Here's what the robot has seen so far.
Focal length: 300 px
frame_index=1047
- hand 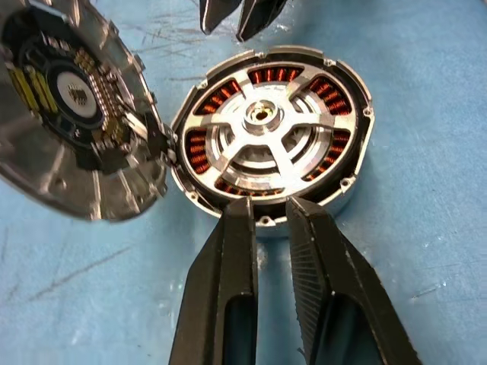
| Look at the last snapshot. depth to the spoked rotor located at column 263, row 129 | 0.14 m. |
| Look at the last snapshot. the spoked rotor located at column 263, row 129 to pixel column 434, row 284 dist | 0.10 m. |
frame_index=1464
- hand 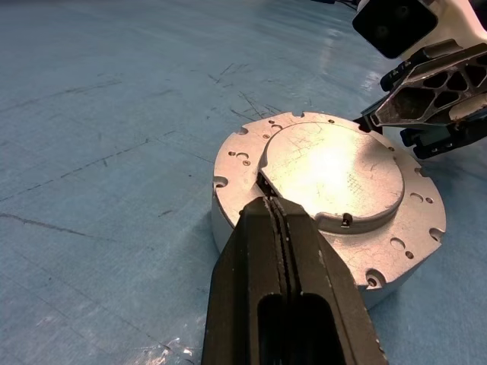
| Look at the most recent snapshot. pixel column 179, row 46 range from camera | 0.34 m. |
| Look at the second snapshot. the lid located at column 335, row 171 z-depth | 0.12 m. |
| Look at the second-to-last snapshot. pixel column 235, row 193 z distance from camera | 0.13 m. |
